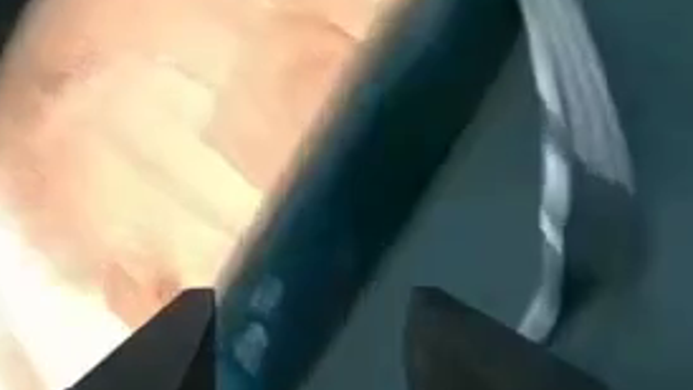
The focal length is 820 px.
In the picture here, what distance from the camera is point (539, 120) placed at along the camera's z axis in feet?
0.548

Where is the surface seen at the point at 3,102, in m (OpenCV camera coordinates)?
(-0.126, -0.034, 0.285)

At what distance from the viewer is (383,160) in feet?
0.633

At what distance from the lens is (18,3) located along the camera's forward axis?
29.8 cm

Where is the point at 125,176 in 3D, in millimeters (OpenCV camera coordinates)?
(-64, -5, 229)

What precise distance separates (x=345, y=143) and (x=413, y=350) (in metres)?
0.097

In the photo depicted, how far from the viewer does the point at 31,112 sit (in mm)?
271

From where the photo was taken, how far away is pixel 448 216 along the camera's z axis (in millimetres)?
176

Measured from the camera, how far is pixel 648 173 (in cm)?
15.3

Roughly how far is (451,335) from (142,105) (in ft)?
0.536

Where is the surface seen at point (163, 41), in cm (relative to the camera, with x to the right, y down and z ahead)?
(-5.4, -4.5, 23.5)

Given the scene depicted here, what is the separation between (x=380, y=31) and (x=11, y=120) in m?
0.155

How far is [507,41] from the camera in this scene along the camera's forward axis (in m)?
0.184

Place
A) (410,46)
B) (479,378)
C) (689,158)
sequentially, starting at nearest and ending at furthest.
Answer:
(479,378) → (689,158) → (410,46)

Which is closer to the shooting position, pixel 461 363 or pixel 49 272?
pixel 461 363

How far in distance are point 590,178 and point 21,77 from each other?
209 millimetres

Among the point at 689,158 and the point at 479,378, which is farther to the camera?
the point at 689,158

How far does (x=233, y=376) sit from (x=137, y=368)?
0.127 m

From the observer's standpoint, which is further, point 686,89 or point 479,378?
point 686,89

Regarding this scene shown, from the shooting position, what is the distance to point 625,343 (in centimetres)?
14.8

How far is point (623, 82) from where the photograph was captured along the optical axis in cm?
16.0

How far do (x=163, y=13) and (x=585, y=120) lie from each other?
5.19 inches

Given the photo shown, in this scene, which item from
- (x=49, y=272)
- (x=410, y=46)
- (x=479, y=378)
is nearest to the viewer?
(x=479, y=378)
